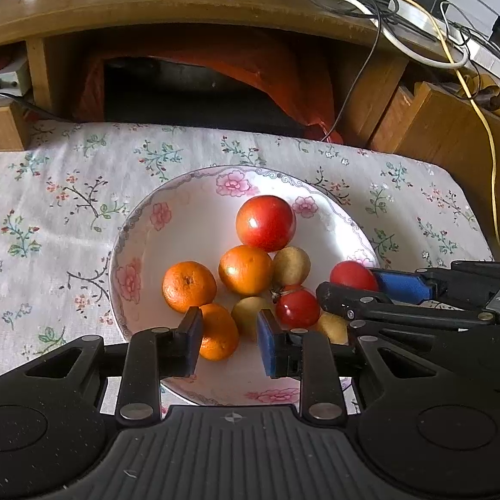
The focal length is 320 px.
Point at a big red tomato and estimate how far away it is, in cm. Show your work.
Location: (266, 221)
Endpoints: (237, 213), (294, 232)
Size in the image = √((294 − 237)² + (232 − 213)²) = 60 px
Physical size ≈ 4.2 cm
Depth = focal length × physical size ÷ size in the image = 320 × 4.2 ÷ 60 = 22.4 cm
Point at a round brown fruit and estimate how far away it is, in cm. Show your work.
Location: (291, 266)
Endpoints: (291, 246), (291, 284)
Size in the image = 284 − 246 = 38 px
Physical size ≈ 2.6 cm
Depth = focal length × physical size ÷ size in the image = 320 × 2.6 ÷ 38 = 21.9 cm
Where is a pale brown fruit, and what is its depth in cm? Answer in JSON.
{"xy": [246, 311], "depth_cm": 19.2}
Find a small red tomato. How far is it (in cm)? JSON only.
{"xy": [298, 308], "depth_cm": 19.8}
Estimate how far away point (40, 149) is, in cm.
27.8
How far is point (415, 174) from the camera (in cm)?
33.3
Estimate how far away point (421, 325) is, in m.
0.12
